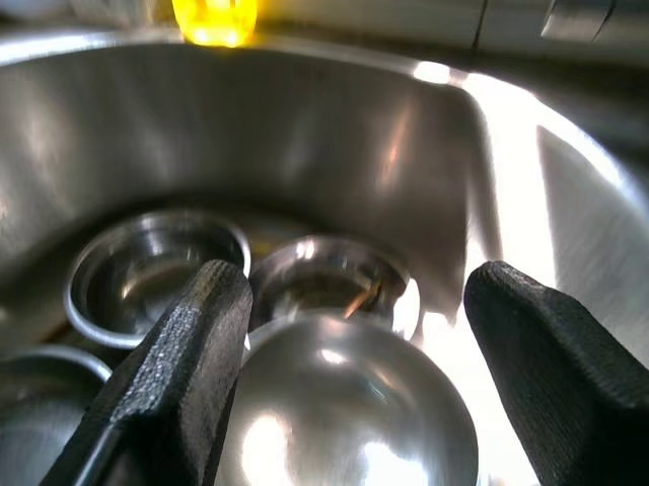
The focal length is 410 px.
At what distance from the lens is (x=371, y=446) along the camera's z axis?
0.937ft

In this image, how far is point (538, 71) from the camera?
32.4 centimetres

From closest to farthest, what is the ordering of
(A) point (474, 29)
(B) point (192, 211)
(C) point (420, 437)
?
1. (C) point (420, 437)
2. (A) point (474, 29)
3. (B) point (192, 211)

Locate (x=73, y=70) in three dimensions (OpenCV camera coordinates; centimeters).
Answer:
(-21.7, -14.3, 35.0)

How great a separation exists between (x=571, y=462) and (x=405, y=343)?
26.8 cm

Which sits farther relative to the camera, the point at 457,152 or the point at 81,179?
the point at 81,179

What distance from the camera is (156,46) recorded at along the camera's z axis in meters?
0.361

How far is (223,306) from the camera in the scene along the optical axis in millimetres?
77

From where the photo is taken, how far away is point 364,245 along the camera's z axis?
16.37 inches

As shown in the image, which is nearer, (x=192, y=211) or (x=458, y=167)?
(x=458, y=167)

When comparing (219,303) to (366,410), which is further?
(366,410)

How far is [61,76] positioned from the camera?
346 millimetres

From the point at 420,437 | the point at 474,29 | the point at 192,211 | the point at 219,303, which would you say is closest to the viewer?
the point at 219,303

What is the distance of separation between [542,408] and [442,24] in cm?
33.6

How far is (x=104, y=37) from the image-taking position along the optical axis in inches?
14.20

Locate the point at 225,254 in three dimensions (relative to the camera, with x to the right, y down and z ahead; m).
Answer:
(-0.105, 0.017, 0.424)

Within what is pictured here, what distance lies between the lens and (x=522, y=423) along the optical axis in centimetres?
7.6

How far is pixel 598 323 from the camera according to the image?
0.225 ft

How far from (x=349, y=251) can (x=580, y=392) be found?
0.360m

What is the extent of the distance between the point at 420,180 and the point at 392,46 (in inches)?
4.83

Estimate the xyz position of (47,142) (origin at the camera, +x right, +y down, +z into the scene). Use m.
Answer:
(-0.246, -0.084, 0.359)

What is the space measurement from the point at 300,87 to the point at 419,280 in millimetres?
204

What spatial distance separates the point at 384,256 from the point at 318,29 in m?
0.220
